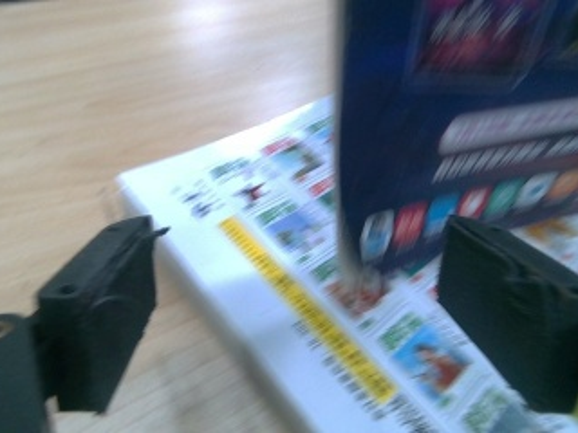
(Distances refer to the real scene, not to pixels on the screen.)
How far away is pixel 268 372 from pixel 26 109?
0.230 metres

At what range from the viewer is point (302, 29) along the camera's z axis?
355mm

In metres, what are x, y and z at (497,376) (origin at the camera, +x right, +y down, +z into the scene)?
(0.075, 0.058, 0.148)

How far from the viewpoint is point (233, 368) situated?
15.4 cm

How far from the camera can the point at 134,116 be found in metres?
0.247

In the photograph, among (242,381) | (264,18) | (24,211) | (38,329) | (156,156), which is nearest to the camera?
(38,329)

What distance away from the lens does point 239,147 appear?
210 millimetres

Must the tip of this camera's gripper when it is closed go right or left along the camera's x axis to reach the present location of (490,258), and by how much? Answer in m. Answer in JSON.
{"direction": "right", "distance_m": 0.042}

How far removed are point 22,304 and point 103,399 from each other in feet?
0.396

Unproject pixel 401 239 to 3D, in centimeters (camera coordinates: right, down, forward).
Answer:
(4.3, 0.9, 15.4)

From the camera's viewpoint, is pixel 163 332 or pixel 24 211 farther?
pixel 24 211

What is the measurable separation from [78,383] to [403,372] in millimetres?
113

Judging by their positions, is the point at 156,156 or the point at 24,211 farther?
the point at 156,156

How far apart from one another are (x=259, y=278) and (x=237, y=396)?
45 mm

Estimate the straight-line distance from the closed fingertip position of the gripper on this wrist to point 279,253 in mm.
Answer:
54

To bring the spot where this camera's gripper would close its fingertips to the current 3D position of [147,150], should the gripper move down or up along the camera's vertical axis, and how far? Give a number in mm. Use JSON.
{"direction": "up", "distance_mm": 47}

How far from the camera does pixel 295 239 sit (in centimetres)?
17.4

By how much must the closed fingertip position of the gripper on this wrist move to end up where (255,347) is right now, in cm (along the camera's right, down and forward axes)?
(-1.2, 3.9, 2.6)

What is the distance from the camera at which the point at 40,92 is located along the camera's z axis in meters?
0.251

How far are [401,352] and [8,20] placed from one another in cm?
38.8

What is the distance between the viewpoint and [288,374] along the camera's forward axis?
0.136 m

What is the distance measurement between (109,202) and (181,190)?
0.150ft

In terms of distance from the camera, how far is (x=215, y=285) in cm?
15.3

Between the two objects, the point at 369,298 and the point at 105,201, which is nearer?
the point at 369,298

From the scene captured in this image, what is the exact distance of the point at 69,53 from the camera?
288 mm

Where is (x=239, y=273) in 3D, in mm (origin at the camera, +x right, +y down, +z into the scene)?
(-20, 23, 158)

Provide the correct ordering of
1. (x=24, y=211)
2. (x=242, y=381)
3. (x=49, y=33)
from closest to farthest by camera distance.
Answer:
(x=242, y=381)
(x=24, y=211)
(x=49, y=33)
